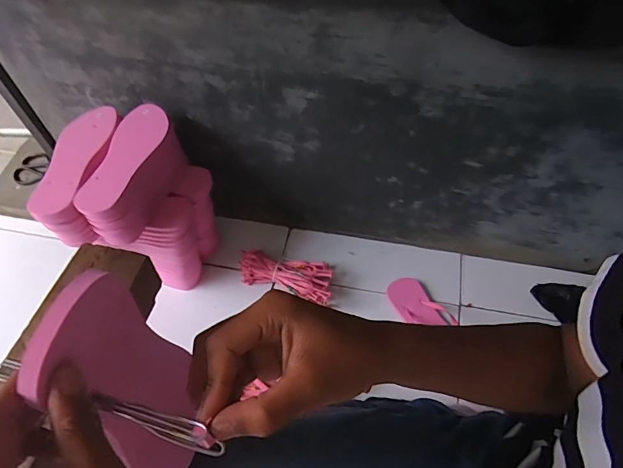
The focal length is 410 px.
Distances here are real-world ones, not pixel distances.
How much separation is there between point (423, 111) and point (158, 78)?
1.536 feet

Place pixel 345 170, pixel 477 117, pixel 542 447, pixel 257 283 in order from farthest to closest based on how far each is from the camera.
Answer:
pixel 257 283 → pixel 345 170 → pixel 477 117 → pixel 542 447

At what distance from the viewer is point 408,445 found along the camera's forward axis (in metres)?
0.420

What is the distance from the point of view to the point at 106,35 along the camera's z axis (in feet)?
2.232

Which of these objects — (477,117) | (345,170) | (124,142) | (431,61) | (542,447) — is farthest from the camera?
(345,170)

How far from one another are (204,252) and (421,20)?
619mm

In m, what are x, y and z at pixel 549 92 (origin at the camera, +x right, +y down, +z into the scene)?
(0.331, -0.196, 0.578)

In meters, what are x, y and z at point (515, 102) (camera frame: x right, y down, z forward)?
(0.298, -0.191, 0.607)

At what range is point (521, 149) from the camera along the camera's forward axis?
0.672 meters

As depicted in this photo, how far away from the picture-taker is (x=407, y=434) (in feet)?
1.384

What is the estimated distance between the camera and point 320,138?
0.756 meters

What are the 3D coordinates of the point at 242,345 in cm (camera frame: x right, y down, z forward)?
(-4.0, 6.4, 23.2)

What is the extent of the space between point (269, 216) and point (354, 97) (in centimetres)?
39.0

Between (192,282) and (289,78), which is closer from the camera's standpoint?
(289,78)

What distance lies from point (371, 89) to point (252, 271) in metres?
0.443

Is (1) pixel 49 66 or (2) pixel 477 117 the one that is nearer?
(2) pixel 477 117

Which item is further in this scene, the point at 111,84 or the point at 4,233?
the point at 4,233

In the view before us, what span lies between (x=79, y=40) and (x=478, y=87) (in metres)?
0.663

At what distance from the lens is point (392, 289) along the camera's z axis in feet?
2.826

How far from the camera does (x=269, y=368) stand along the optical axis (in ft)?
0.899

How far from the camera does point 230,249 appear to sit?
37.34 inches

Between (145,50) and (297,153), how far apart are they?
318 mm

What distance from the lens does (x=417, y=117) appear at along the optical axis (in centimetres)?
67.4
